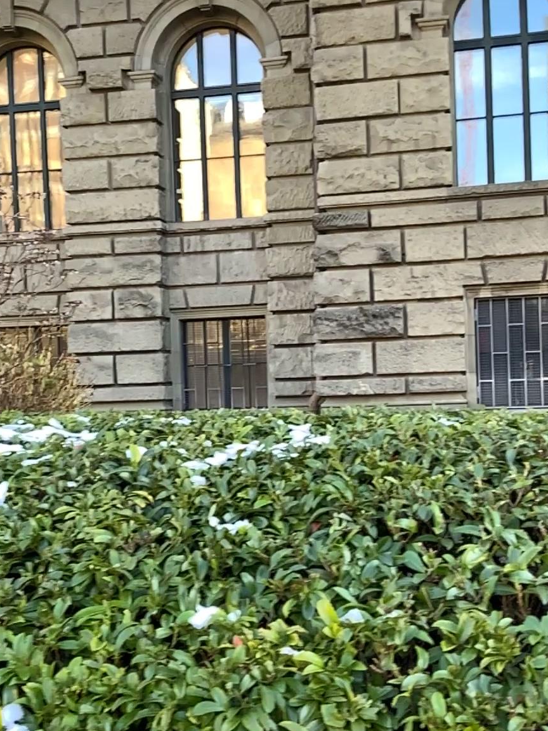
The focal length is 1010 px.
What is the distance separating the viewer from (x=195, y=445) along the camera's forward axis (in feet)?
9.96

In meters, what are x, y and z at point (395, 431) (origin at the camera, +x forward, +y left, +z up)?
(3.17, -0.38, -0.21)

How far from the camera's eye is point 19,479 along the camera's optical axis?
9.18 ft

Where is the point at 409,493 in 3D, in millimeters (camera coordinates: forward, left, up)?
(2563, -345, -326)

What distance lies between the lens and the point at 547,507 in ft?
8.04

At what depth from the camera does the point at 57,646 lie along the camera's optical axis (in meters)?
2.17

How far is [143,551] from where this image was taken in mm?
2478

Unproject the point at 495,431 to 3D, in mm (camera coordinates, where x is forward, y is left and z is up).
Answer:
(3073, -674, -202)

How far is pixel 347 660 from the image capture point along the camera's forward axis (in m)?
2.05

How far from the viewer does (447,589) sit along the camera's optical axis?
222cm

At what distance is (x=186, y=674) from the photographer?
81.1 inches

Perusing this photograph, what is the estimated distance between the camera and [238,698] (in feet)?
6.55
